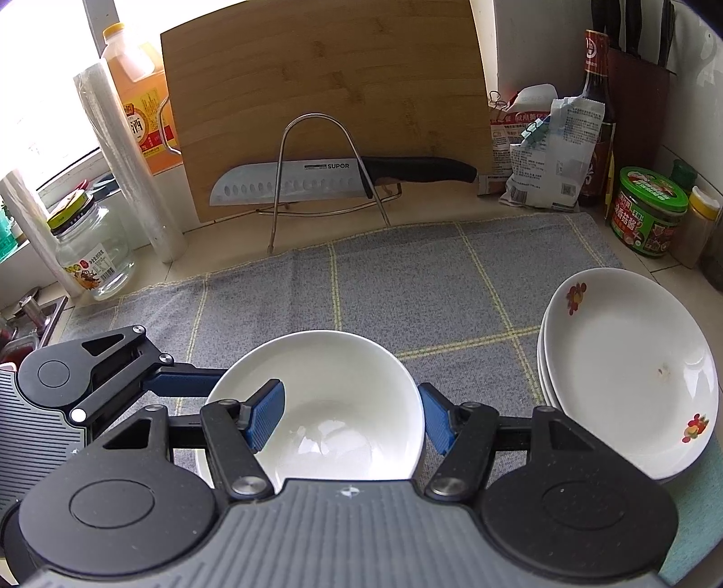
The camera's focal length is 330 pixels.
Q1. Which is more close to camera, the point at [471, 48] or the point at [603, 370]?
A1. I'd say the point at [603, 370].

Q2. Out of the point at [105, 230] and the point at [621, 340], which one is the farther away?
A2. The point at [105, 230] is the farther one.

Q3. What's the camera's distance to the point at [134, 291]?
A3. Roughly 39.9 centimeters.

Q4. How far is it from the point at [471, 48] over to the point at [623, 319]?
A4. That's roughly 32.0 centimeters.

